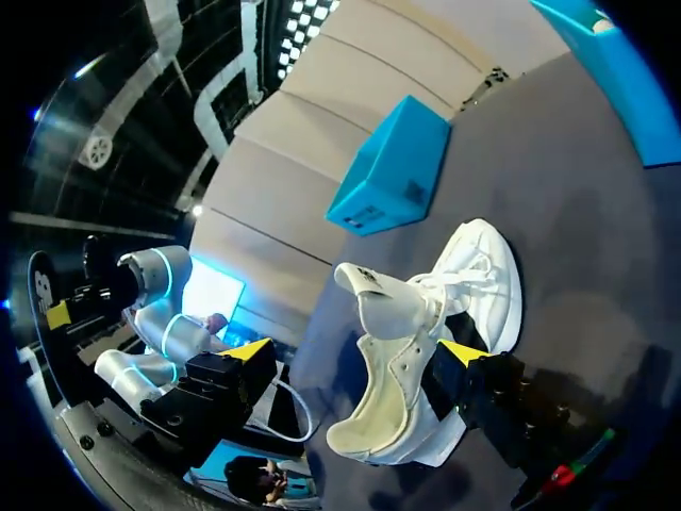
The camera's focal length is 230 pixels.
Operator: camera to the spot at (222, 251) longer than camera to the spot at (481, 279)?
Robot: Yes.
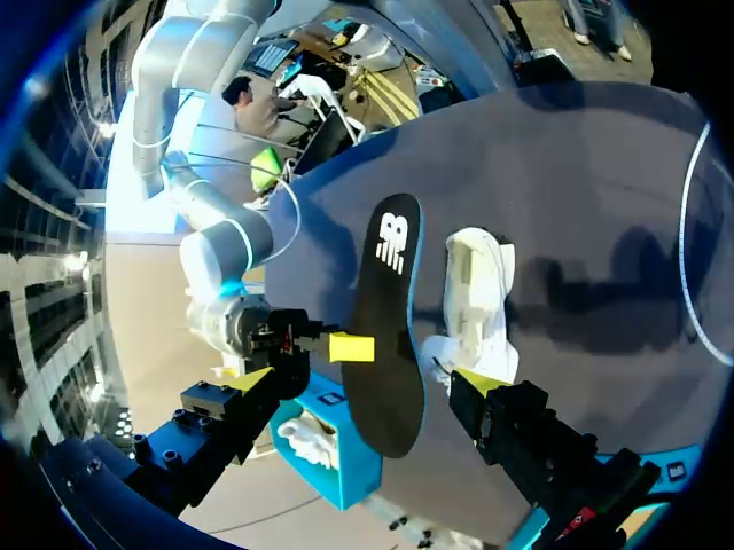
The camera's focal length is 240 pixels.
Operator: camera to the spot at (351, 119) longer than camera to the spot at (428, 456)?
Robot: Yes.
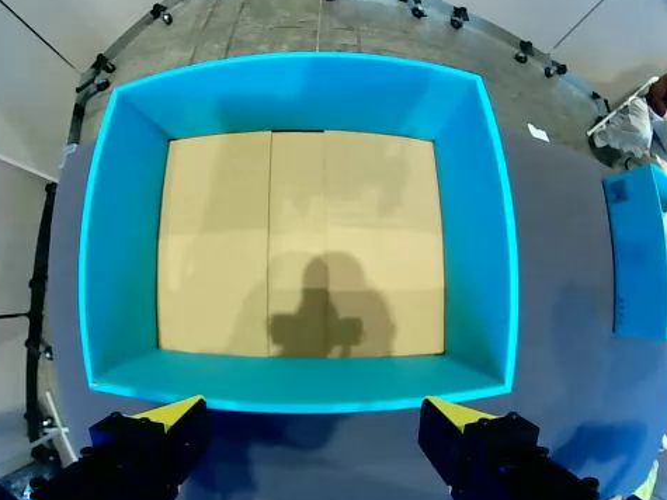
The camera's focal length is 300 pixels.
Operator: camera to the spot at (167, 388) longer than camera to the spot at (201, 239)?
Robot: No.
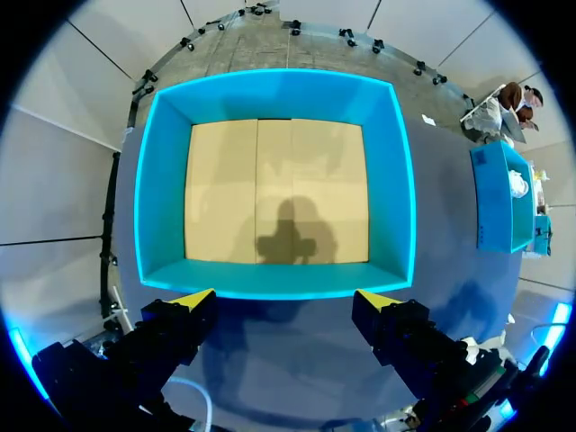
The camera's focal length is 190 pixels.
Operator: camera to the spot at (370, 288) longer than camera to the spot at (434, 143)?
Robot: No.
